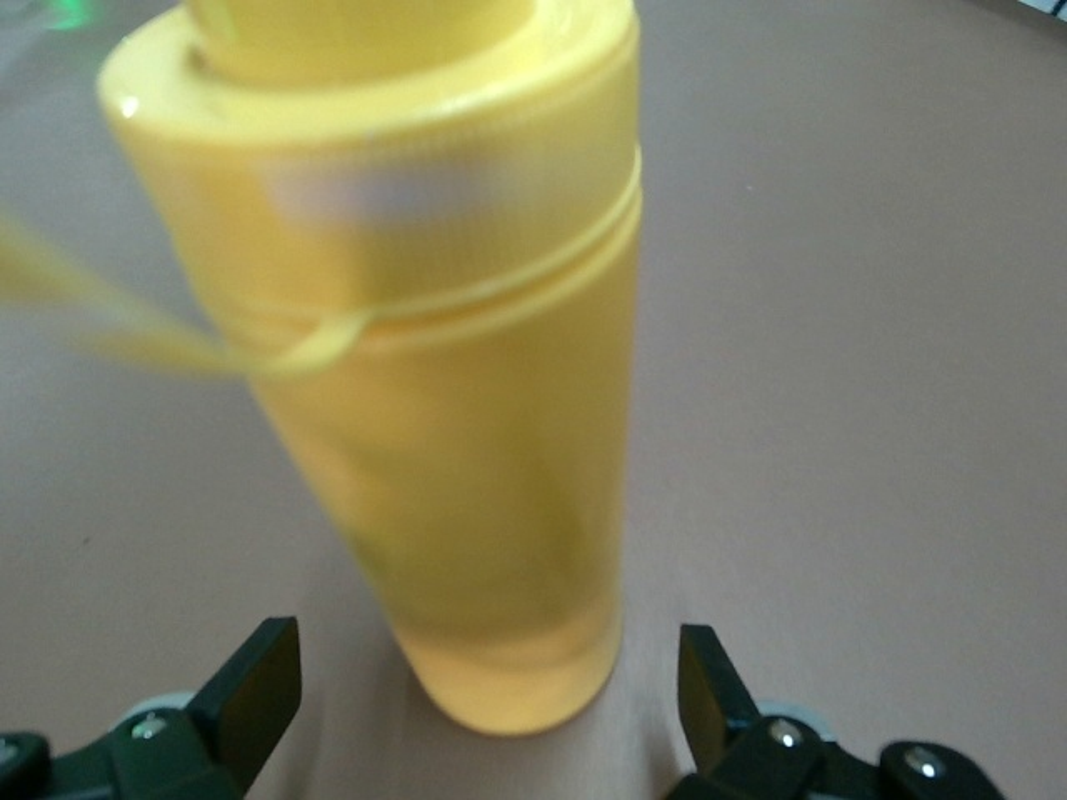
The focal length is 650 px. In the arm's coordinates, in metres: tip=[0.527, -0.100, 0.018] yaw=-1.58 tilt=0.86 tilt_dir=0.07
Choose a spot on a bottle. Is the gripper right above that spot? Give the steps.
Bottle: pixel (405, 167)
Where the gripper would land: (495, 637)
Offset right in the image ≈ 0.009 m (as if seen from straight overhead; perspective puts the point's pixel left of the landing spot)
Offset up in the image ≈ -0.004 m
Image right, in the arm's axes = (cos(yaw), sin(yaw)) = (cos(-1.58), sin(-1.58)) = (-0.009, -1.000)
Image up, in the arm's axes = (-sin(yaw), cos(yaw)) = (1.000, -0.009)
Move = offset right × image right + offset up × image up = 0.009 × (-0.009, -1.000) + (-0.004) × (1.000, -0.009) = (-0.004, -0.009) m
Goal = tip + move = (0.527, -0.100) + (-0.004, -0.009) = (0.523, -0.109) m
Distance to move = √((-0.004)² + (-0.009)²) = 0.010 m
Lined up (within 0.02 m)? 0.010 < 0.02, so yes
